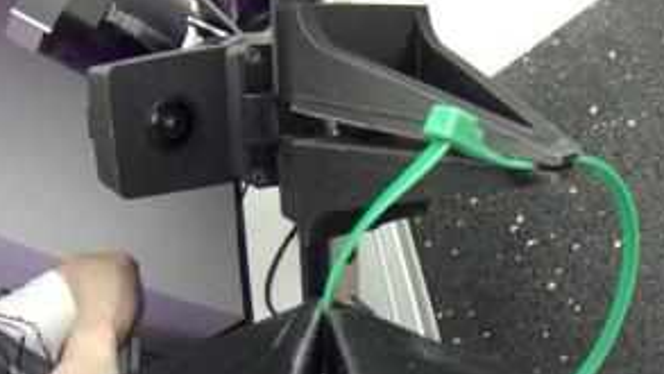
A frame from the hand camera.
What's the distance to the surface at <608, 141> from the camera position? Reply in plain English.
Measured from the camera, the surface at <608, 141> is 13.9 inches away.

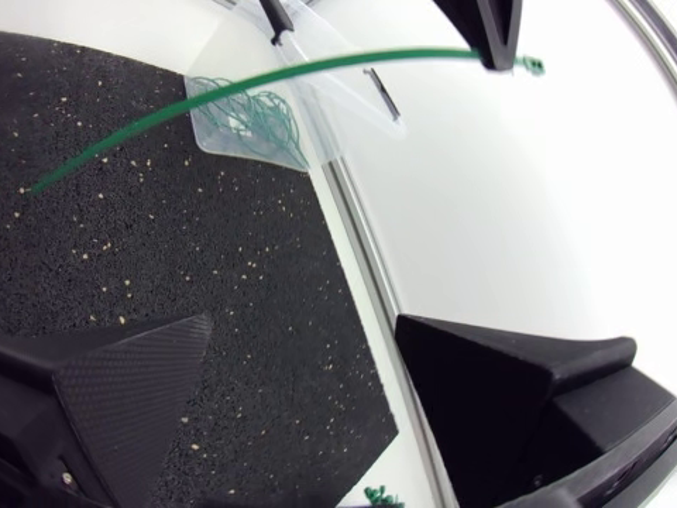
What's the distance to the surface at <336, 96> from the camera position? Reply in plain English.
Measured from the camera, the surface at <336, 96> is 11.5 inches away.

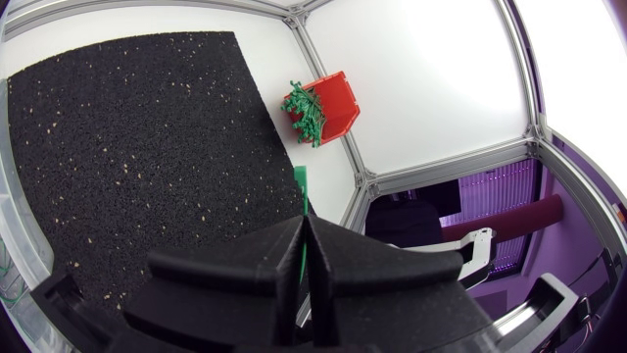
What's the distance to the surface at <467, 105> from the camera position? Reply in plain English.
Measured from the camera, the surface at <467, 105> is 23.4 inches away.

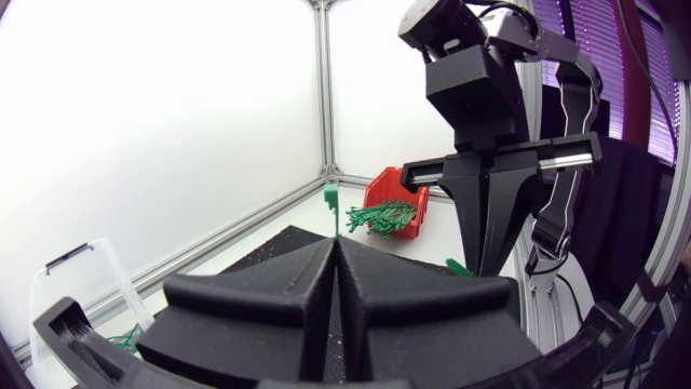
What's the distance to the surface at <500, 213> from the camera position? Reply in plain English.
Measured from the camera, the surface at <500, 213> is 4.5 inches away.

